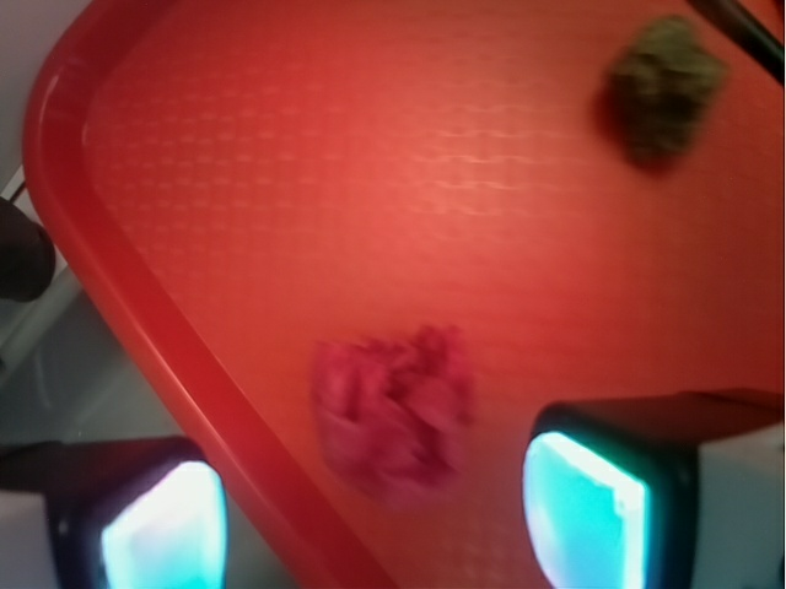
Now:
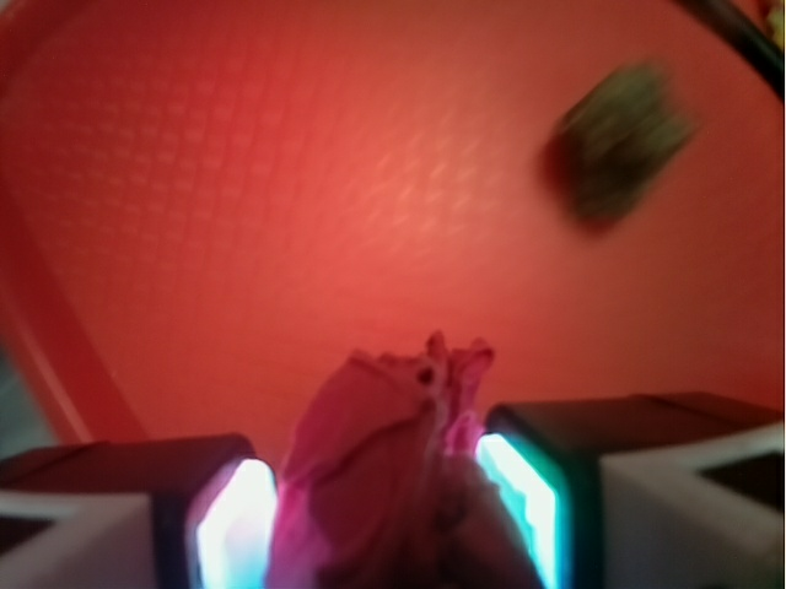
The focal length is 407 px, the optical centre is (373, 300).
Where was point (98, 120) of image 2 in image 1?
[183, 91]
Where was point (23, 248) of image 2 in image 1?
[121, 218]
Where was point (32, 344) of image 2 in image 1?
[139, 303]
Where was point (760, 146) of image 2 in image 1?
out of view
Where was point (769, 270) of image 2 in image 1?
out of view
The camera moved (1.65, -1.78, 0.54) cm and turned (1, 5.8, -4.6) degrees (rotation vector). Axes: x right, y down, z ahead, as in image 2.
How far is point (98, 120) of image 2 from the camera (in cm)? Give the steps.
Same point in image 1: (183, 91)
Lens distortion: too large to triangulate
Depth ~ 12.9 cm
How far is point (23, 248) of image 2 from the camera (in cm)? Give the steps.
Same point in image 1: (121, 218)
Lens distortion: too large to triangulate
Depth ~ 13.1 cm
